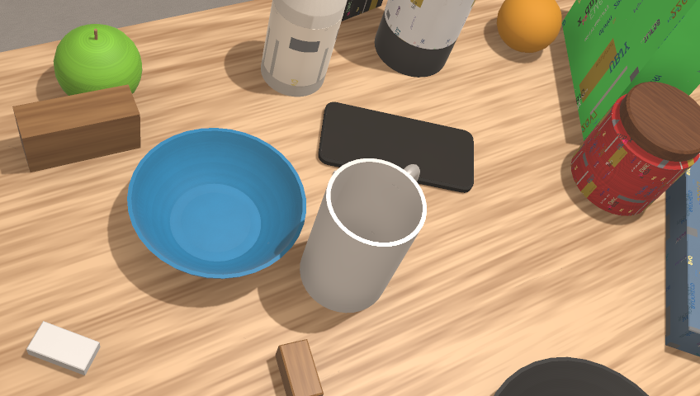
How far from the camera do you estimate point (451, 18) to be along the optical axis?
26.33 inches

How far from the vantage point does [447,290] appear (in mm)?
610

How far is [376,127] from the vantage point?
675 millimetres

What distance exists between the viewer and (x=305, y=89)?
67.9cm

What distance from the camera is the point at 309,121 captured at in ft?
2.21

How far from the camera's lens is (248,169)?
610 mm

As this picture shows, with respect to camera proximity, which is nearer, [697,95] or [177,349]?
[177,349]

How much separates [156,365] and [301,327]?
110 mm

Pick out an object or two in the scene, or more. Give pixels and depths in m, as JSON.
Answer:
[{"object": "block", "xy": [63, 348], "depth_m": 0.505}, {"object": "mug", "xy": [371, 215], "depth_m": 0.581}]

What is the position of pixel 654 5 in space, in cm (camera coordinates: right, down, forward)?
(26.3, -16.7, 64.2)

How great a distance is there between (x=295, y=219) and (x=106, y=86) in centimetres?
18.4

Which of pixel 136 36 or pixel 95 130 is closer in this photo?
pixel 95 130

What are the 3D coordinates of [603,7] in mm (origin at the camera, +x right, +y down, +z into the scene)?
(250, -189, 734)

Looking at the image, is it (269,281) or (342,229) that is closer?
(342,229)

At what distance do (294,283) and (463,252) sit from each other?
151 millimetres

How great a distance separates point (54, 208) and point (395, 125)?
0.986 ft

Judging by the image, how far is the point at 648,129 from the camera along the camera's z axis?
2.018ft

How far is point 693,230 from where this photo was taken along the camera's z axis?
0.66 metres
